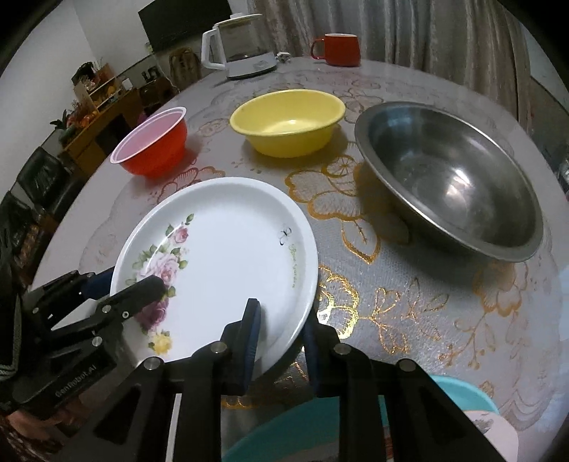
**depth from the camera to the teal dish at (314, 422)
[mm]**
87

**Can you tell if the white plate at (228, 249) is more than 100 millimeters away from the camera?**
Yes

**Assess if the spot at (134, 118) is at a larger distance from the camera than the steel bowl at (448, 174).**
Yes

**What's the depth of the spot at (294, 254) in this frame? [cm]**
14.0

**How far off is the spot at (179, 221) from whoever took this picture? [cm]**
17.1

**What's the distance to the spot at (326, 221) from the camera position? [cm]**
16.2

